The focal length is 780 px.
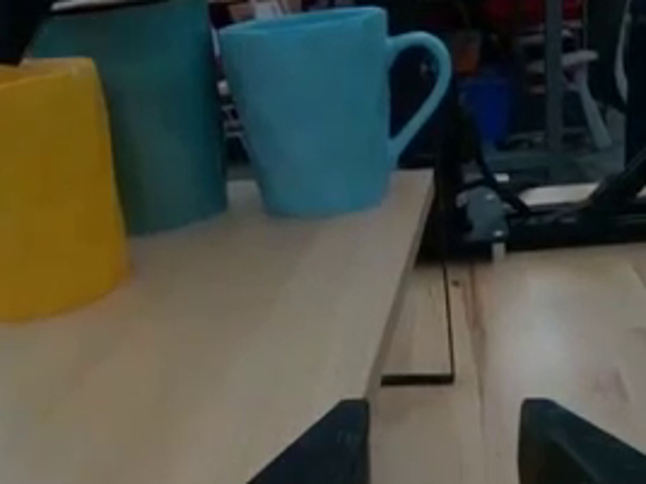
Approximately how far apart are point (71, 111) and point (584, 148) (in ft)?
9.955

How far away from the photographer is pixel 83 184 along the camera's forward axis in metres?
0.333

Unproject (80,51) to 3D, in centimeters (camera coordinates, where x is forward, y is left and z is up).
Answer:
(38.4, 11.3, 8.9)

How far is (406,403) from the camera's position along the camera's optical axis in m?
0.499

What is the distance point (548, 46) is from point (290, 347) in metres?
2.772

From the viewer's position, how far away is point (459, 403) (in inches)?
19.28

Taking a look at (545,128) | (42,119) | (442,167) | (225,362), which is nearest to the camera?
(225,362)

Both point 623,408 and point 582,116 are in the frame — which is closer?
point 623,408

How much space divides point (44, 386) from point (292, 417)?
0.310ft

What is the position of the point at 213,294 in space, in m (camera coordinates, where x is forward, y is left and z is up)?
(0.326, 0.044, -0.022)

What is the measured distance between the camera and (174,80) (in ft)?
1.323

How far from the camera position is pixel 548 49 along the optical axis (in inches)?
110.84

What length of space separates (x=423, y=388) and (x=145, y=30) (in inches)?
10.94

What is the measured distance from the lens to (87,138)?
1.085ft

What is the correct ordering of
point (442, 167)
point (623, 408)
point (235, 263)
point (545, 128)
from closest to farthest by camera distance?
point (235, 263) → point (623, 408) → point (442, 167) → point (545, 128)

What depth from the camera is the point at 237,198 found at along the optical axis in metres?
0.472

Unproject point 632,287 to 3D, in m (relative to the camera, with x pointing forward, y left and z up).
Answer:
(0.609, -0.249, -0.037)

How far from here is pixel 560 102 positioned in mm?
2891

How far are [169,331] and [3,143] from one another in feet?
0.316

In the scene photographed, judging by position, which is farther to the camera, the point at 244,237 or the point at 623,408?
the point at 623,408

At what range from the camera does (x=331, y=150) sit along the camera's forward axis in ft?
1.325

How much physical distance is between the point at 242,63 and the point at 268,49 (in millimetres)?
18

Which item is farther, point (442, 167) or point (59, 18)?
point (442, 167)
